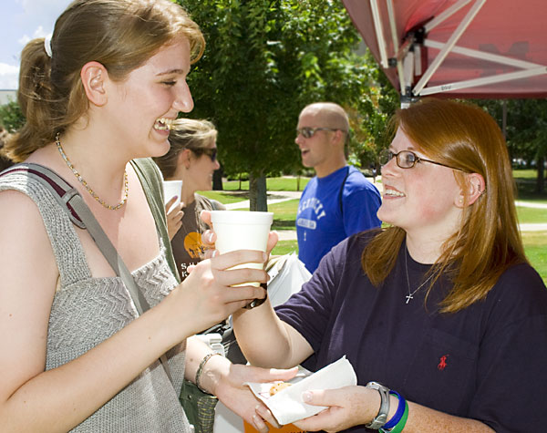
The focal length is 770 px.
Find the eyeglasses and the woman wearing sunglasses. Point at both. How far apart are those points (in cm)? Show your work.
Eyeglasses: at (407, 159), depth ≈ 136.9 cm
Woman wearing sunglasses: at (194, 179), depth ≈ 231.7 cm
Gap across the image ≈ 47.2 cm
Depth gap = 231.7 - 136.9 = 94.8 cm
Total distance = √(gap across the image² + depth gap²) = √(47.2² + 94.8²) = 105.9 cm
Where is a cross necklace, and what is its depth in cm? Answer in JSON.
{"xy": [408, 281], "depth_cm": 135.4}
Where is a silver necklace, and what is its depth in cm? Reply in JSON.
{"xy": [86, 183], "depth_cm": 111.6}
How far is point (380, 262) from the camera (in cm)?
139.7
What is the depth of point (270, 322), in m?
1.308
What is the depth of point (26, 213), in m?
0.988
